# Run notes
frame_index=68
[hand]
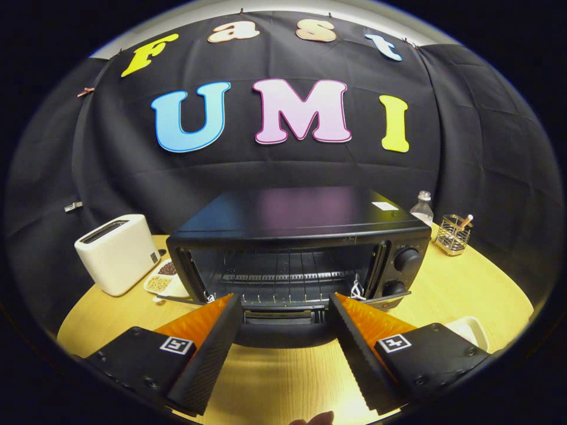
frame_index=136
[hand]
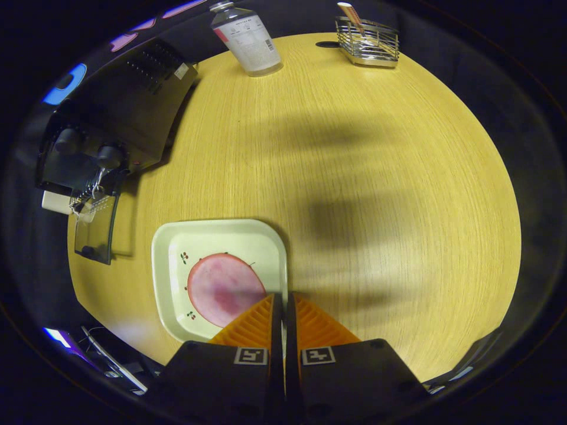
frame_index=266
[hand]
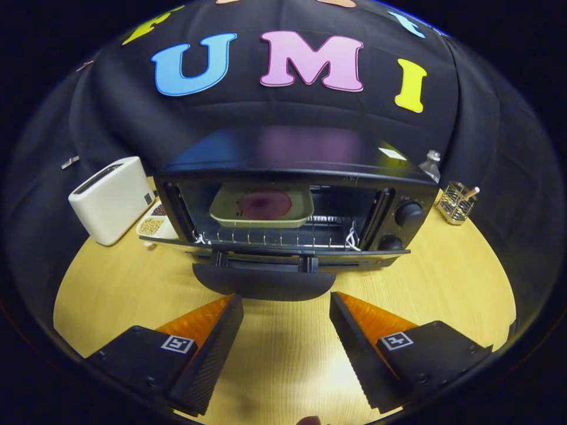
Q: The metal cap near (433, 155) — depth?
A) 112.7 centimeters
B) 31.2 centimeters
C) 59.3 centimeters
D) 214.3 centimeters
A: B
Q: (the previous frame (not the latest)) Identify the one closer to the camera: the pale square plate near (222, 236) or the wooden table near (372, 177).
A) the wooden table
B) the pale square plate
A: A
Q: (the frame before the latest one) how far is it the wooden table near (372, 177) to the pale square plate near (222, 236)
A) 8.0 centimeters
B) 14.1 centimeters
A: B
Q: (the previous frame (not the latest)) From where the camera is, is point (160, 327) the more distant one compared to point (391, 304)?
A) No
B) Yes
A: B
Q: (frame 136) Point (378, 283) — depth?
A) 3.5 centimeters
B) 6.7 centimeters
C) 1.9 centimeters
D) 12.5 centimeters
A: D
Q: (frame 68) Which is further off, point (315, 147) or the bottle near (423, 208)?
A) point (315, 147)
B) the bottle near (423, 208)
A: A
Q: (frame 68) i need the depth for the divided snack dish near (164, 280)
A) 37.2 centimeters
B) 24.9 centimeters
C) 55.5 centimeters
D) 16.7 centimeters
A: A
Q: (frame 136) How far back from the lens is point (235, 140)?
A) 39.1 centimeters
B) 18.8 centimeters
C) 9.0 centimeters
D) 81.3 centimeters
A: B
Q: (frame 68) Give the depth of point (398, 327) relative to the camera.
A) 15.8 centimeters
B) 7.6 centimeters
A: B
